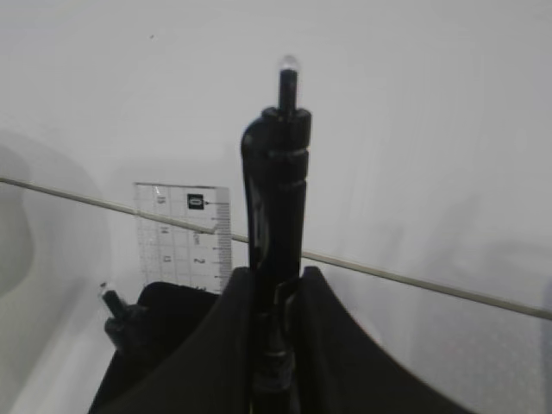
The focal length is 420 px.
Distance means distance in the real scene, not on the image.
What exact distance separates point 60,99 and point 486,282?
1.066 ft

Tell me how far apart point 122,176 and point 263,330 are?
0.208m

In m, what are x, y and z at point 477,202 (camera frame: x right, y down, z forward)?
(0.135, 0.008, 0.289)

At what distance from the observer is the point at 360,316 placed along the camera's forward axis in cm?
24.0

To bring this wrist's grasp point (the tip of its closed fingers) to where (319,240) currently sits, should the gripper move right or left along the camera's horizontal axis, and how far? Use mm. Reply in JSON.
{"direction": "right", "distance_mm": 28}

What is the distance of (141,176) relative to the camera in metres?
0.290

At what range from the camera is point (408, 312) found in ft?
0.794

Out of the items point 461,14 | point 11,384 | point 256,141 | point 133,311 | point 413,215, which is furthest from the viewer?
point 461,14

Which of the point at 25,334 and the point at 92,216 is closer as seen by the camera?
the point at 25,334

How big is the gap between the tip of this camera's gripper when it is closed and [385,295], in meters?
0.146

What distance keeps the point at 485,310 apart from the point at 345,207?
0.101 metres

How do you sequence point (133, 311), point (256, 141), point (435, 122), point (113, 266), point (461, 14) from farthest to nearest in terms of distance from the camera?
point (461, 14) → point (435, 122) → point (113, 266) → point (133, 311) → point (256, 141)

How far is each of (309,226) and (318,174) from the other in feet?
0.141

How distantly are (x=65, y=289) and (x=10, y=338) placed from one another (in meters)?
0.035

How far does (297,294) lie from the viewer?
0.107m

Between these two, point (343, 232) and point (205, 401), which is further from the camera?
point (343, 232)

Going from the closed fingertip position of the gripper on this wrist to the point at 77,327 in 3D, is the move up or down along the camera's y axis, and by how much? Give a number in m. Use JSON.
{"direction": "down", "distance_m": 0.048}

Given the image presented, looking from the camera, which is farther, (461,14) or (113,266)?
(461,14)

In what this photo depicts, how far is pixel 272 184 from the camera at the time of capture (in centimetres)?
9.8

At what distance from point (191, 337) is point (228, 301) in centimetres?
1.6

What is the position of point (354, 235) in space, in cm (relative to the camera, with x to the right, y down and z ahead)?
(4.9, 2.8, 27.1)

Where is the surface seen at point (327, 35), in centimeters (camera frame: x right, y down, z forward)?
(4.5, -14.2, 38.9)

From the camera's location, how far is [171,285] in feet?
0.467

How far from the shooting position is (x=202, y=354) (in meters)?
0.076

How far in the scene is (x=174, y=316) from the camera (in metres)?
0.138

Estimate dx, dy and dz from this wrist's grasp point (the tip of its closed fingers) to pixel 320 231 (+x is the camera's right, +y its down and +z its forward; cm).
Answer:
(2.8, 0.1, 15.0)

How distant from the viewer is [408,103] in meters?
0.342
